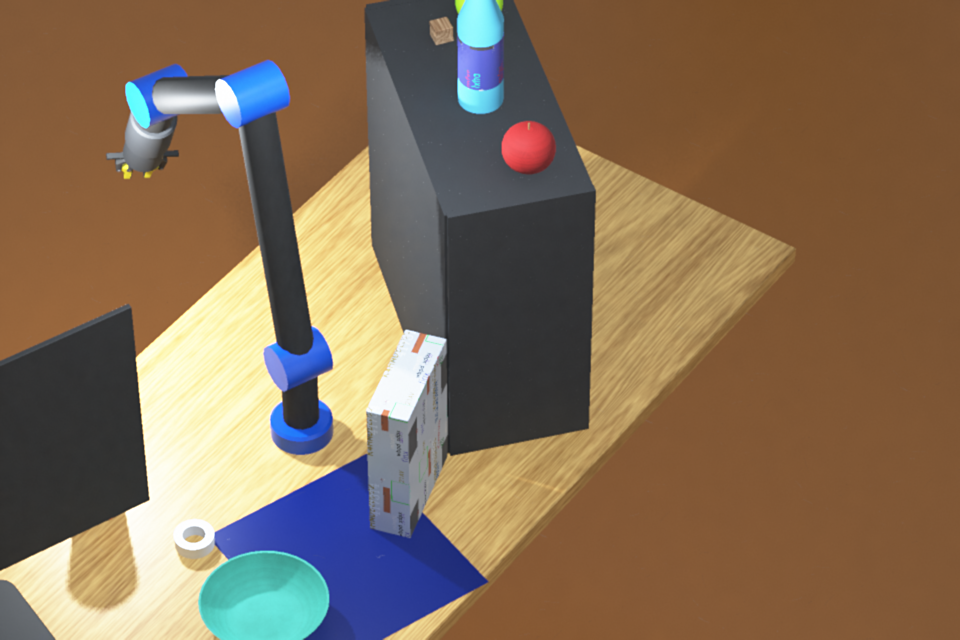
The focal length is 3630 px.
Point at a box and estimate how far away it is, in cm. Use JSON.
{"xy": [407, 433], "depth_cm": 471.6}
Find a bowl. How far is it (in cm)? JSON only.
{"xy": [263, 598], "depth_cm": 477.9}
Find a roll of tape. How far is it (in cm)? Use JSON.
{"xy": [194, 548], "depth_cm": 482.1}
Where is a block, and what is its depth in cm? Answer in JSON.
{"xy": [441, 30], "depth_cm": 487.9}
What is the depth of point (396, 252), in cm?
506.5
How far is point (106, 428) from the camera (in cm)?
460.3
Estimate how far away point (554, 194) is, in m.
4.683
